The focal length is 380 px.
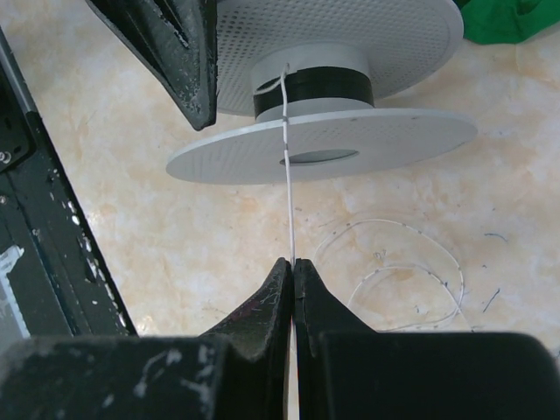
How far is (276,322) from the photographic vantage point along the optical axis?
0.084 metres

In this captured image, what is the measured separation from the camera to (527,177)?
0.305 m

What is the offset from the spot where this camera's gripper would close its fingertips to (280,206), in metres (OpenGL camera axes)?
(-0.005, 0.024, -0.222)

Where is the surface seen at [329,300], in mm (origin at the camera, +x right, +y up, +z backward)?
(13, -24, -98)

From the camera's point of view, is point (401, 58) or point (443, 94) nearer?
point (401, 58)

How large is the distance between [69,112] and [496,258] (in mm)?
476

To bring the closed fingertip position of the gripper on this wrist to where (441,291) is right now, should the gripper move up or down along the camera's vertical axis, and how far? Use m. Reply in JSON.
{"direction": "down", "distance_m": 0.051}

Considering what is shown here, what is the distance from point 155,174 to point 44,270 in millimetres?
175

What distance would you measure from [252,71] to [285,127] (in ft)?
0.207

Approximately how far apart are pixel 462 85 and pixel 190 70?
0.257 m

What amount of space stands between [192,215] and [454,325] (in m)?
0.273

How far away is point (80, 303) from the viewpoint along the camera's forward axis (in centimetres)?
43.4

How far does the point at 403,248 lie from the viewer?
0.334m

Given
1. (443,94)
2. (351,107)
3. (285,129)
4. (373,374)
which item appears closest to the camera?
(373,374)

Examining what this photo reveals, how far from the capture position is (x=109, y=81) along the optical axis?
437 millimetres

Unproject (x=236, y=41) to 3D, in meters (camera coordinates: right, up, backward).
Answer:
(-0.021, 0.085, -0.192)

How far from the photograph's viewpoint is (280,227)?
0.370 metres

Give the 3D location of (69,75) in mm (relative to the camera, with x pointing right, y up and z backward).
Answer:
(-243, 156, -454)

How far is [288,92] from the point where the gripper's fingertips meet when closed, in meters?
0.093

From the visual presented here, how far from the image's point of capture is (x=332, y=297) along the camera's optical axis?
100 millimetres

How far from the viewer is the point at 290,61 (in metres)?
0.194

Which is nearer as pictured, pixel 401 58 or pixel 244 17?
pixel 244 17

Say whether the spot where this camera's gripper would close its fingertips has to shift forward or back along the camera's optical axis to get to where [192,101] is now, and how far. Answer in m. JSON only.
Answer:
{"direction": "forward", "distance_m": 0.027}

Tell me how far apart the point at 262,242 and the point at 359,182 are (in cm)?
11.1

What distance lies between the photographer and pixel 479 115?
1.044 ft

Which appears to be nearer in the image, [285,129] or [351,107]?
[285,129]

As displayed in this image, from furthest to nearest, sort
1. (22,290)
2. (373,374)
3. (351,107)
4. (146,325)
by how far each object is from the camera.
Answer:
1. (22,290)
2. (146,325)
3. (351,107)
4. (373,374)
